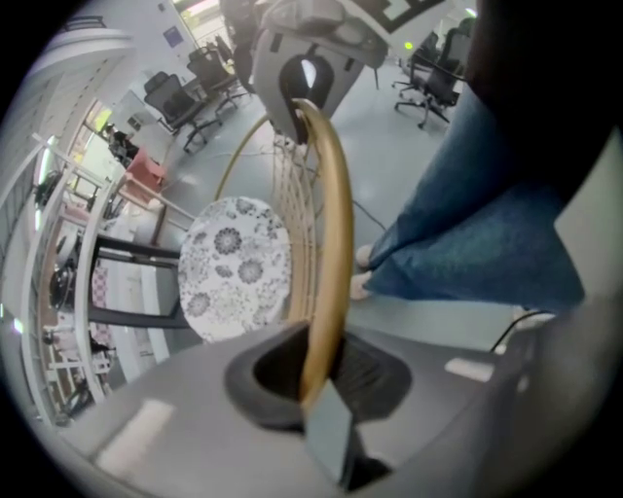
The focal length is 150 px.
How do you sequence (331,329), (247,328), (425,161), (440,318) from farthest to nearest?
1. (425,161)
2. (440,318)
3. (247,328)
4. (331,329)

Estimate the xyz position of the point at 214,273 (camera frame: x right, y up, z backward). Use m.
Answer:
(-0.297, -0.074, -0.389)

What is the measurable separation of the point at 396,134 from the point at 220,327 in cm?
173.3

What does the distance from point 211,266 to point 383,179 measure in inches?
44.31

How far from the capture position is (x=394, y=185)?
2.972ft

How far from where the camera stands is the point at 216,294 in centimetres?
36.3

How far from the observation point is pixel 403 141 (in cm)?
98.3

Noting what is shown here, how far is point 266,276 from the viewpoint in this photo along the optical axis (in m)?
0.362

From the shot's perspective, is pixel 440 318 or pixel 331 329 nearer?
pixel 331 329

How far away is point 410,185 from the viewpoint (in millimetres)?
876

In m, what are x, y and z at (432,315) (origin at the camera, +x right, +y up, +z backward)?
(0.672, -0.376, -0.652)

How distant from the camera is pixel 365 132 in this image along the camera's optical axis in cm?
109.8

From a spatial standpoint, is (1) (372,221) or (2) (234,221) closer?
(2) (234,221)

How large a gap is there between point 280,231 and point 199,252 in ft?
0.946

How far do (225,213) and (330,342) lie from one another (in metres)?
0.460

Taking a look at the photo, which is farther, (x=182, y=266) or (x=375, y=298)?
(x=375, y=298)

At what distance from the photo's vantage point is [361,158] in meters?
1.028

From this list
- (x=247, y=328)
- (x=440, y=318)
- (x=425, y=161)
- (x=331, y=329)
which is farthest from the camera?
(x=425, y=161)

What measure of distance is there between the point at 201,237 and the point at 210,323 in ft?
0.872

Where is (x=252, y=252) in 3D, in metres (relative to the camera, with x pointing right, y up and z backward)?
(-0.170, -0.009, -0.390)

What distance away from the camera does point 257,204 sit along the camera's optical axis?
0.394 metres

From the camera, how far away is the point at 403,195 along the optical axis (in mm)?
872

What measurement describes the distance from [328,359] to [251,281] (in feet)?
1.120
